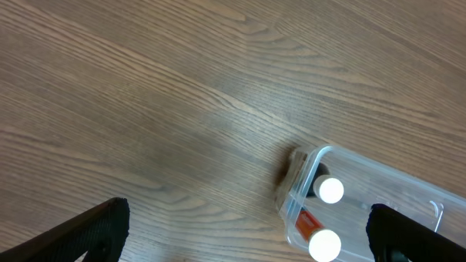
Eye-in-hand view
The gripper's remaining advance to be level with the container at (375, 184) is 26.2 cm.
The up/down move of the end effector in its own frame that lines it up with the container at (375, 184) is 20.4 cm down.
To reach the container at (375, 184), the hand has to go right.
